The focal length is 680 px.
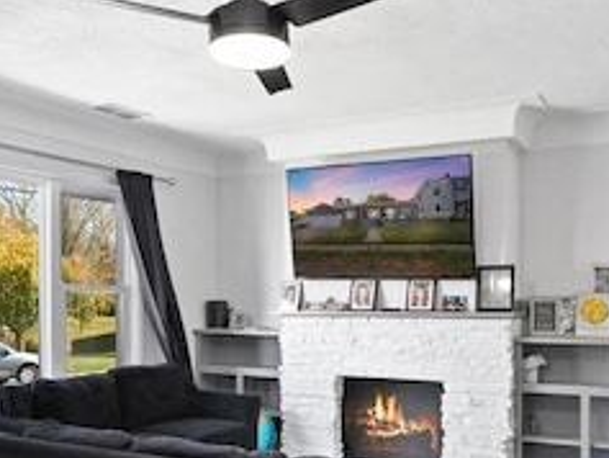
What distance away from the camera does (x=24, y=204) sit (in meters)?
4.87

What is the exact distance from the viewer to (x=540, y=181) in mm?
4880

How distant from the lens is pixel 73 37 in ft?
11.7

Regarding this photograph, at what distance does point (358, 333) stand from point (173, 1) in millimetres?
2756

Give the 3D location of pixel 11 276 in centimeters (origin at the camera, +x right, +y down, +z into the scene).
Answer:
(-193, 35, 473)

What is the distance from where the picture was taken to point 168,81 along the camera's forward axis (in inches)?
166

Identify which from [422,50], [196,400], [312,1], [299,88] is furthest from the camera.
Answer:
[196,400]

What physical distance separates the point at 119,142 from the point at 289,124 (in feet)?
4.21

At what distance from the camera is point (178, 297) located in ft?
18.9

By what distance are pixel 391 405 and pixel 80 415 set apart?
220 centimetres

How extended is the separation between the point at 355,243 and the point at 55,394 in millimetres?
2333

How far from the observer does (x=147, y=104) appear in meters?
4.73

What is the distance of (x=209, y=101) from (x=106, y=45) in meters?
1.06

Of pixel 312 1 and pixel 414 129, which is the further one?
pixel 414 129

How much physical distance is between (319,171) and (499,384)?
2.12 meters

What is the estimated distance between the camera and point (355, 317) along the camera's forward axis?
5.02 m

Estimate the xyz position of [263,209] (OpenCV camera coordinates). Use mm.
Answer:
(-326, -133, 6064)

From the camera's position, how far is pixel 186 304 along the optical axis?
5846 millimetres

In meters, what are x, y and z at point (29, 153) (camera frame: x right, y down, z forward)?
(-1.77, -0.46, 4.75)

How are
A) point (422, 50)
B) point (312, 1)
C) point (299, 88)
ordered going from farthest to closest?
point (299, 88)
point (422, 50)
point (312, 1)

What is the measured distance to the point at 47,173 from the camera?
4873 mm

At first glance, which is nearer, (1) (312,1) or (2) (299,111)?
(1) (312,1)

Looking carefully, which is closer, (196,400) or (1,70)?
(1,70)
